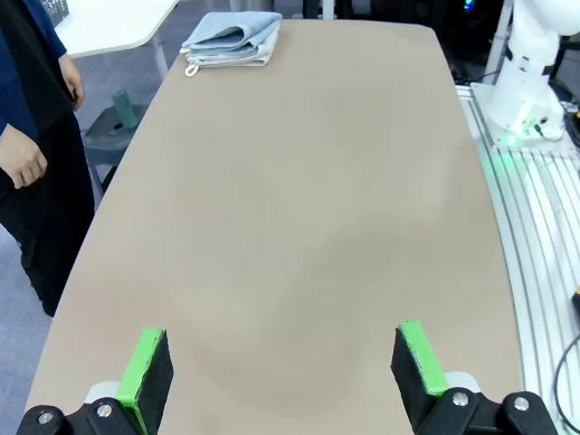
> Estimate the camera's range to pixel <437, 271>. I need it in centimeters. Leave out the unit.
49
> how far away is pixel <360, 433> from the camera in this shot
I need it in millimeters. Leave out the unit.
381
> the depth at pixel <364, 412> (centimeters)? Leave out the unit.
40
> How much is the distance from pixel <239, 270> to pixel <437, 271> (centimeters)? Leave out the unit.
25
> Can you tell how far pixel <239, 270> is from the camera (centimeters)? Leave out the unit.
51
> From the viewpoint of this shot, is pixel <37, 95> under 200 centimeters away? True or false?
True
